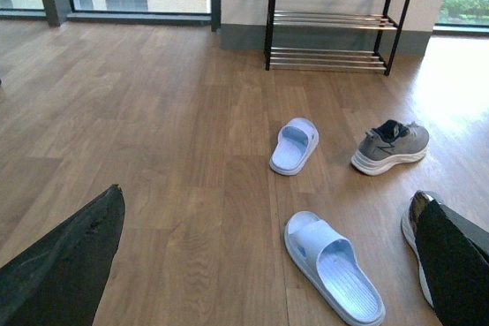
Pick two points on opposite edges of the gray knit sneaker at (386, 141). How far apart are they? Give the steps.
Physical size ≈ 10.1 cm
Edges: (381, 125), (395, 163)
Apparent size = √((395 − 381)² + (163 − 125)²) = 40 px
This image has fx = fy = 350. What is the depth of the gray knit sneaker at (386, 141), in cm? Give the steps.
Depth = focal length × physical size ÷ apparent size = 350 × 10.1 ÷ 40 = 88.4 cm
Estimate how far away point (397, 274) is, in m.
0.659
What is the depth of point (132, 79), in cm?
133.6
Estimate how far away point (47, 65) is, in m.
1.443
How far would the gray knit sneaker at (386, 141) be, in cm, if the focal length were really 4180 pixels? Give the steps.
Depth = focal length × physical size ÷ apparent size = 4180 × 10.1 ÷ 40 = 1055.5 cm
